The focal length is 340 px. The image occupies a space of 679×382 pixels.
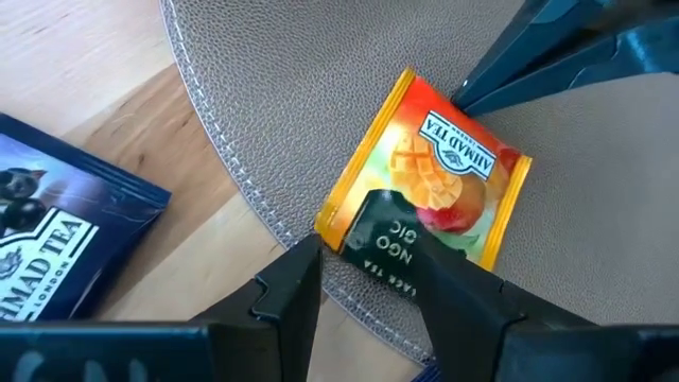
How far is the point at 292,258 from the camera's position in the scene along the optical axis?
3.39 inches

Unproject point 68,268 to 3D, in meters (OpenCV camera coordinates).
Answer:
(-0.070, 0.019, 0.087)

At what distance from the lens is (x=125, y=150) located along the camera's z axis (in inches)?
3.96

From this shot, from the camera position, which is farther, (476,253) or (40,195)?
(476,253)

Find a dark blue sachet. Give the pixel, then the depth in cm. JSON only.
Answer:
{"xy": [64, 244], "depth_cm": 8.8}

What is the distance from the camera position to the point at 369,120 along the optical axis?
5.16 inches

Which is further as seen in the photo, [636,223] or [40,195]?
[636,223]

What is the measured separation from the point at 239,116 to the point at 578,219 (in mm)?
159

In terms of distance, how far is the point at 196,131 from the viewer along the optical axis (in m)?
0.109

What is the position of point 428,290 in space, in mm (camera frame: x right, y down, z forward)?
(23, 26, 92)

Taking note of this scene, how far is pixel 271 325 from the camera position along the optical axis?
2.20 inches

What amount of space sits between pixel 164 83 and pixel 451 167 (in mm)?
102

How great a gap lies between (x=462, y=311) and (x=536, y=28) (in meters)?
0.100

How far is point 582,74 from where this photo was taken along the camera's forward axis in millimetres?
119

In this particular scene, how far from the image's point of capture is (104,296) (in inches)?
3.57

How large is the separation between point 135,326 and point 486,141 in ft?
0.435

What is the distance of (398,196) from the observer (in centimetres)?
12.2

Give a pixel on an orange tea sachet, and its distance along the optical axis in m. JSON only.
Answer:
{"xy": [424, 180], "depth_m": 0.125}
